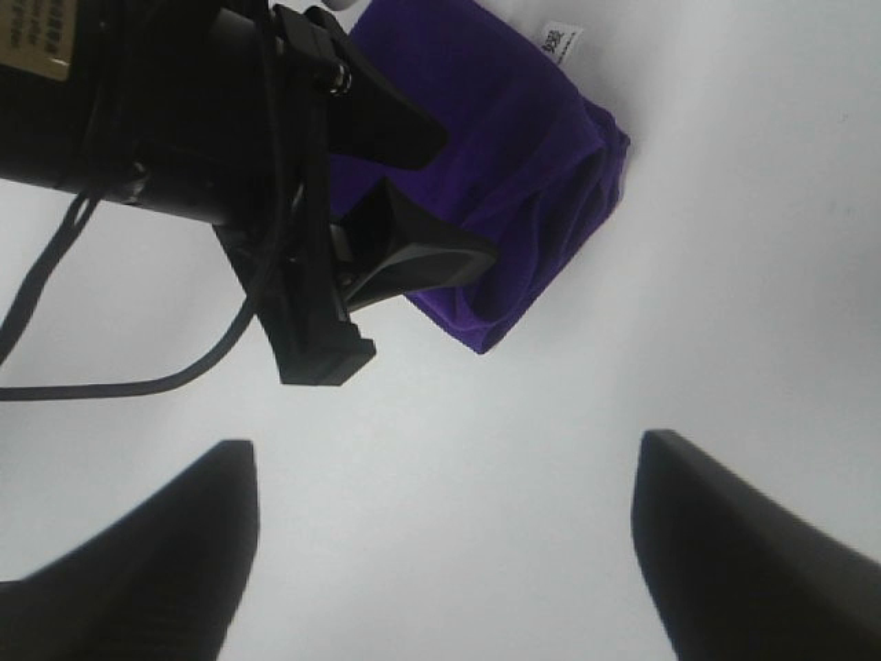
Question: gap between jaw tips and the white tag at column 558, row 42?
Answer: 27.9 cm

